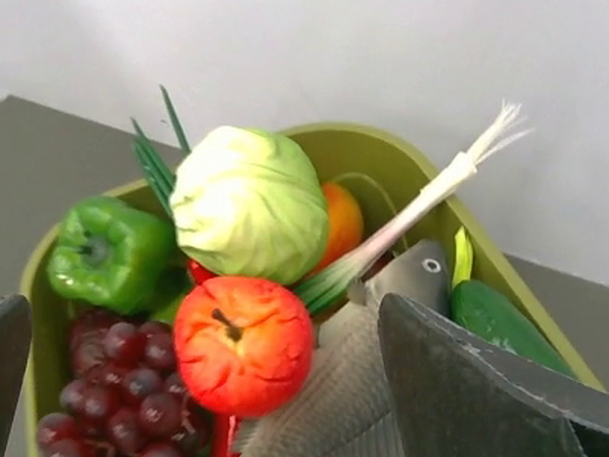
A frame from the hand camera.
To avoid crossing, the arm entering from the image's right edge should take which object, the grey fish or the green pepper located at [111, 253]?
The grey fish
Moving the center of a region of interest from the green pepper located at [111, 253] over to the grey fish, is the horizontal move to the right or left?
Right
